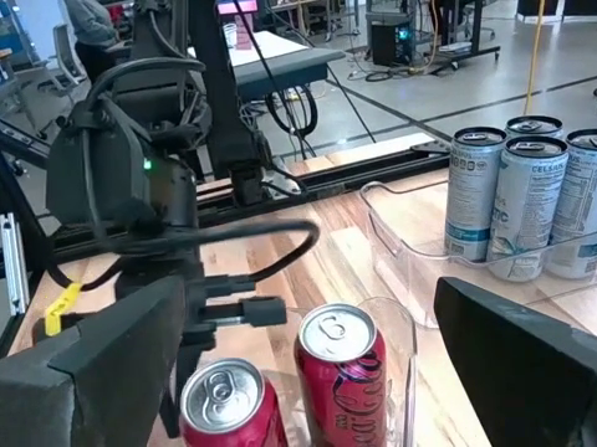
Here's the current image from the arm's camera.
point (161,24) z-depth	34.2 centimetres
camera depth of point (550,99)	340.6 centimetres
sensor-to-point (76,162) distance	23.1 centimetres
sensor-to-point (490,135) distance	45.8 centimetres
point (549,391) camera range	7.1 centimetres
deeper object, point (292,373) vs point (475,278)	point (475,278)
